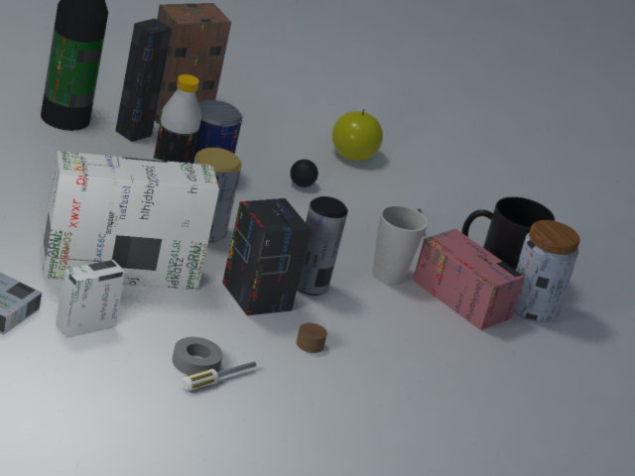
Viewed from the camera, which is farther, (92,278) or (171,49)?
(171,49)

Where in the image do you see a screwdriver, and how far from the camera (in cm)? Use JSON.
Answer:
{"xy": [210, 377], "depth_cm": 247.6}

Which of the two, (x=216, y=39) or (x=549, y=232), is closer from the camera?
(x=549, y=232)

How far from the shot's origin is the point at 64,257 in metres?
2.61

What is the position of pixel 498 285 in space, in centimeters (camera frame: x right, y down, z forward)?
(24.9, 6.5, 270.6)

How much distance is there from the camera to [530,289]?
275.6cm

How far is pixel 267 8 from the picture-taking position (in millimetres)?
3507

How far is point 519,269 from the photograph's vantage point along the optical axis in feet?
9.08

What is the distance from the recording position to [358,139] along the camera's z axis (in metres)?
3.04

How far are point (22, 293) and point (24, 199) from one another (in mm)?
282

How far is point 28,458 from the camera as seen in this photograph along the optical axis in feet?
7.51

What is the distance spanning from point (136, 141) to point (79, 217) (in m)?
0.43

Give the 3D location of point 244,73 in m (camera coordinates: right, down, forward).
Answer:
(-0.121, -0.273, 3.264)

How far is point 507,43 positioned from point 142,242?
1198 mm

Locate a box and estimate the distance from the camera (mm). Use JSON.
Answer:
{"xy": [467, 279], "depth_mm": 2730}

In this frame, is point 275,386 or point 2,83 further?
point 2,83

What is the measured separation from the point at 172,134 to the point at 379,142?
1.280 ft

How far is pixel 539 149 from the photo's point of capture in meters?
3.25

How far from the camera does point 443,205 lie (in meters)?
3.02
